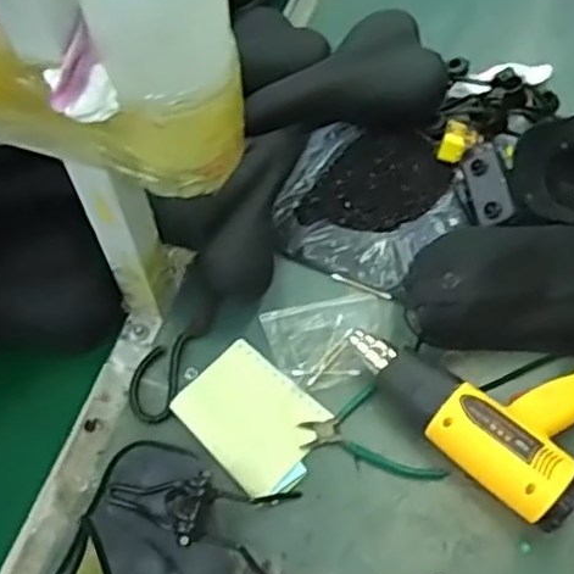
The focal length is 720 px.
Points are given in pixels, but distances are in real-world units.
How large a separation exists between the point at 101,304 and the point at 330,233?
316 millimetres

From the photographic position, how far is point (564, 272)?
722 mm

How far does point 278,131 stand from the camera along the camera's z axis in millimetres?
881

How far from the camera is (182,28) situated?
473 mm

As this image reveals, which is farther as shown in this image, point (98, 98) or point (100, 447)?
point (100, 447)

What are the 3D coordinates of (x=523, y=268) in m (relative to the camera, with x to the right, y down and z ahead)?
(0.239, -0.018, 0.722)

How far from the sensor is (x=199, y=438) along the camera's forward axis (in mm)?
734

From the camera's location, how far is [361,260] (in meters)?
0.83

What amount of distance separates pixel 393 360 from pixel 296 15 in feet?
1.87

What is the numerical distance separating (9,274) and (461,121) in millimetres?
575

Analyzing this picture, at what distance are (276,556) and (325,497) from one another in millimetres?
76

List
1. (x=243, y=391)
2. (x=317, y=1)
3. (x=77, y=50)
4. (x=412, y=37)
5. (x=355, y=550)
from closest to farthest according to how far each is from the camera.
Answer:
(x=77, y=50) → (x=355, y=550) → (x=243, y=391) → (x=412, y=37) → (x=317, y=1)

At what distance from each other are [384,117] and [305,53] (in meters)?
0.15

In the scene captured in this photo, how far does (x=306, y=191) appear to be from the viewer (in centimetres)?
86.3

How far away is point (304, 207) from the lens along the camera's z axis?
0.85m

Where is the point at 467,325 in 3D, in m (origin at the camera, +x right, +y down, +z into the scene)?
(0.184, 0.040, 0.724)

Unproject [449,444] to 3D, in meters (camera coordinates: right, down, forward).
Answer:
(0.156, 0.152, 0.680)

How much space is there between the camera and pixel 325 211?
0.85 metres

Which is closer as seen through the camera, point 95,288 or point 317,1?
point 95,288

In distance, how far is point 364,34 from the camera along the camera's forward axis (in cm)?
87.6

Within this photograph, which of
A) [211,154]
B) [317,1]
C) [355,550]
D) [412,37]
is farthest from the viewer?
[317,1]

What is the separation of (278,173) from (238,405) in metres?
0.29

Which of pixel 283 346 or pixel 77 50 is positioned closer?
pixel 77 50
